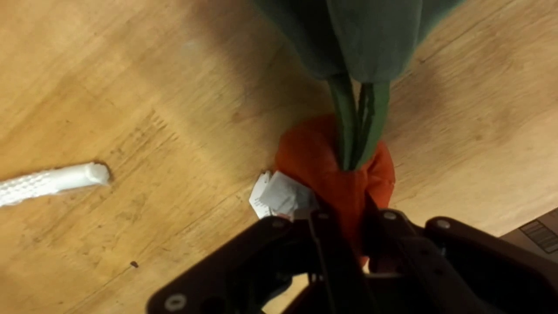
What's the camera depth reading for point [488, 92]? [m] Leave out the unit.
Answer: 0.188
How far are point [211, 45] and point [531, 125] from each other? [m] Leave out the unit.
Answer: 0.198
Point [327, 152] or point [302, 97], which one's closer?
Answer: point [327, 152]
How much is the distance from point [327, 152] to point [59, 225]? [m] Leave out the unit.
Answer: 0.196
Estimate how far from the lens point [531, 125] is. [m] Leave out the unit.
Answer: 0.197
